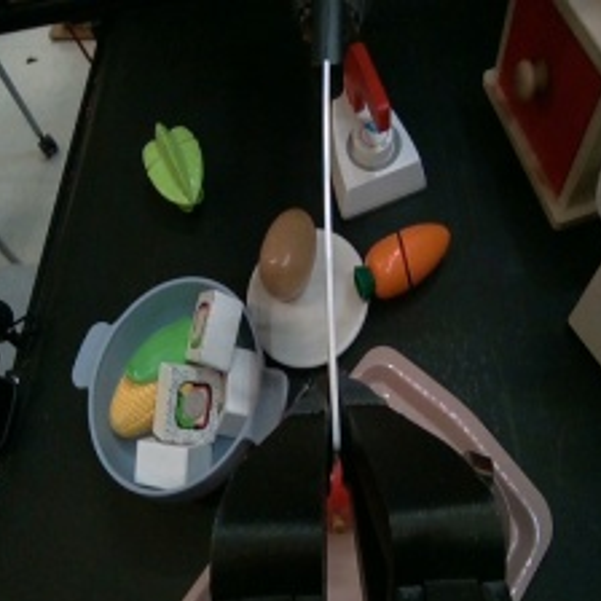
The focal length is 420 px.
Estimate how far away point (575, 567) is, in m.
0.250
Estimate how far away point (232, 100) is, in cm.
46.5
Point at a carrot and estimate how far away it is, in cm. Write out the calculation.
Position in the image: (406, 258)
Opposite edges: (359, 293), (443, 226)
Size in the image = sqrt((443 - 359)^2 + (293 - 226)^2) = 107 px
Physical size ≈ 7.9 cm
Distance = focal length * physical size / size in the image = 420 * 7.9 / 107 = 31.0 cm
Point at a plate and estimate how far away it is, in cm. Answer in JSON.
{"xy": [296, 331], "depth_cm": 33.6}
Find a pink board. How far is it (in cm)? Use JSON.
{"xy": [446, 403], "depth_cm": 29.1}
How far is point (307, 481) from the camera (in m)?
0.082
